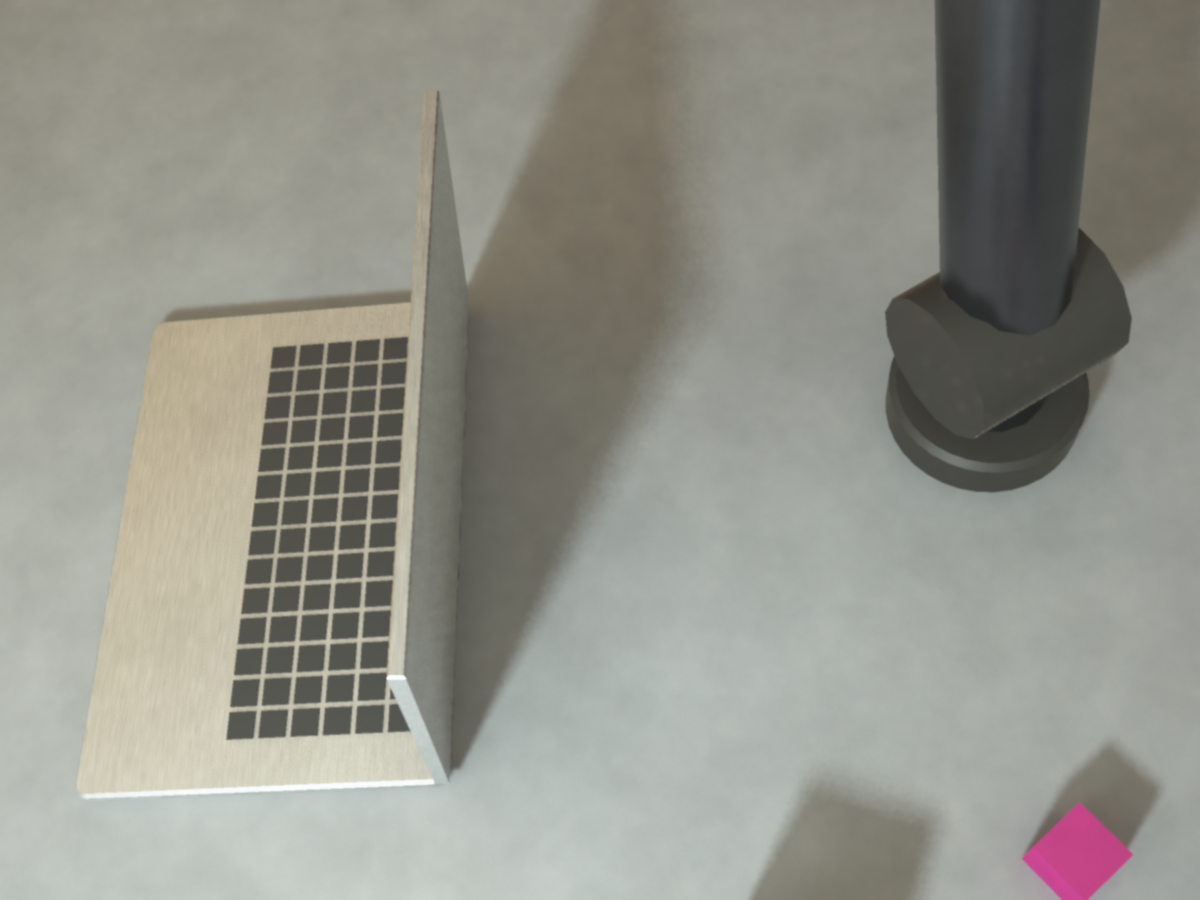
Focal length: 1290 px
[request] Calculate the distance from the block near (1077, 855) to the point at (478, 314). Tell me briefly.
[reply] ~0.488 m
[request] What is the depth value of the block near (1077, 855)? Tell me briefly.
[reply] Approximately 0.636 m.
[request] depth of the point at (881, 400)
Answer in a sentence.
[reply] I'd estimate 0.799 m.
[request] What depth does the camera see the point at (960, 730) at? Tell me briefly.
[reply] Roughly 0.703 m from the viewpoint.
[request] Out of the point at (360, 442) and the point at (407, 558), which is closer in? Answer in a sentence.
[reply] It's the point at (407, 558).
